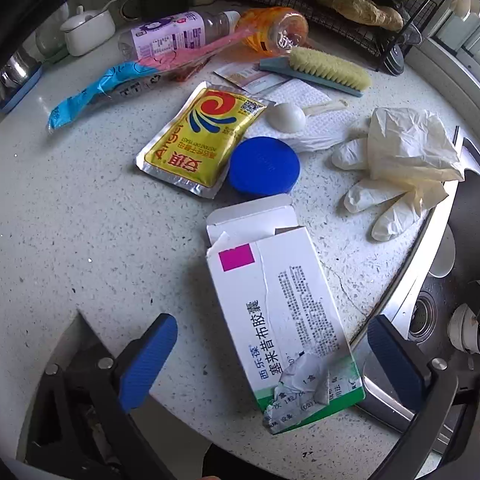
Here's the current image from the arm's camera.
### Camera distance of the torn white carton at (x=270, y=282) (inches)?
4.4 in.

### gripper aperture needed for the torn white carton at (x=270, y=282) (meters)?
0.054 m.

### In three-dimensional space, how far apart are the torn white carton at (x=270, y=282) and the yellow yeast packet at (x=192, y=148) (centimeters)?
10.7 cm.

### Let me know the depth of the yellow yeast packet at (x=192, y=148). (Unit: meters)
0.142 m.

